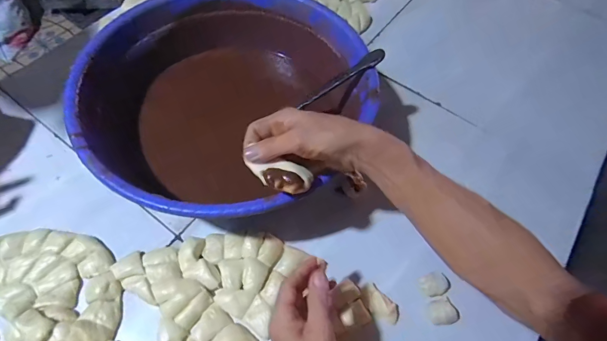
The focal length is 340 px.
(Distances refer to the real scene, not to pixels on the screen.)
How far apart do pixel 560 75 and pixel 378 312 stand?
2.989 feet

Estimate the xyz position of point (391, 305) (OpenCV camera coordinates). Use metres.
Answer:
(0.123, 0.189, 0.470)

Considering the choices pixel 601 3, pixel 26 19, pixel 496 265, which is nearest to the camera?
pixel 496 265

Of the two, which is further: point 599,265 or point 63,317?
point 599,265

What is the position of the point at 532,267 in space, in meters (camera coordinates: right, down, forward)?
(0.207, 0.088, 0.307)

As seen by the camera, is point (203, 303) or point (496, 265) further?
point (203, 303)

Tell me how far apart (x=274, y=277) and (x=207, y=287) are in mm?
95

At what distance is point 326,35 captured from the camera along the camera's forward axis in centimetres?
57.6

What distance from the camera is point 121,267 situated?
47.6 centimetres

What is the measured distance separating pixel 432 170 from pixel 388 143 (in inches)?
2.01

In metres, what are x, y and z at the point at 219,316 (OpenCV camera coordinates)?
(-0.113, 0.198, 0.453)

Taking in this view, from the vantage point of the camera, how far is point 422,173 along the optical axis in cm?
33.9

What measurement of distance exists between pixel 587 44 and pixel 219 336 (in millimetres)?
1050

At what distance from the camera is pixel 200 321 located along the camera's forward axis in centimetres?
44.8

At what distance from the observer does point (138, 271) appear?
472 mm

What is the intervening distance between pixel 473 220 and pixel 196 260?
0.363 meters

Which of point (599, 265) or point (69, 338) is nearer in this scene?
point (69, 338)

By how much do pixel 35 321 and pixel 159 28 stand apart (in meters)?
0.463

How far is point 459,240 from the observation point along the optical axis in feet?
1.089

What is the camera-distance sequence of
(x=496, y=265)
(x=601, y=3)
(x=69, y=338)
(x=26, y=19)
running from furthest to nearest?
(x=26, y=19) > (x=601, y=3) > (x=69, y=338) > (x=496, y=265)

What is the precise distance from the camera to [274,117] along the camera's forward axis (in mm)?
365

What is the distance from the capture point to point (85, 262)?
1.574 ft

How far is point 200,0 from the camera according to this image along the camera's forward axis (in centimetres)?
57.9
